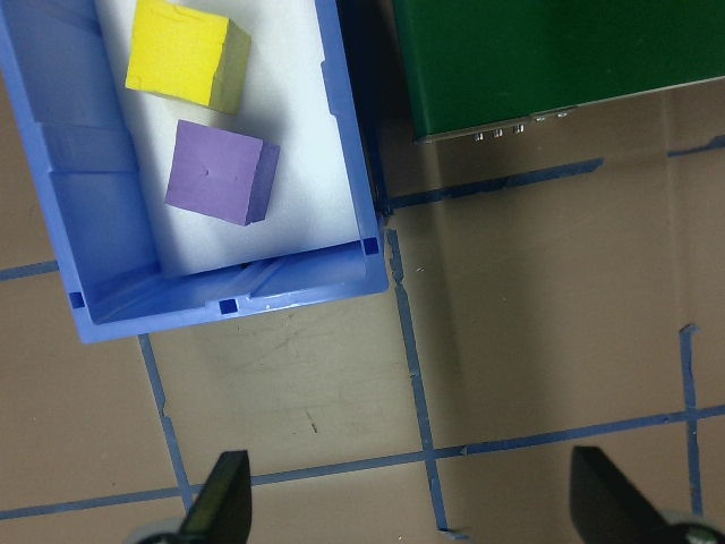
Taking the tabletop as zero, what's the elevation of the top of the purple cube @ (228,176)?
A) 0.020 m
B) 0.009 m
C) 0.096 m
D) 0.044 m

C

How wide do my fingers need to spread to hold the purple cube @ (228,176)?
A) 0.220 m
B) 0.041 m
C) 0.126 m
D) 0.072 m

D

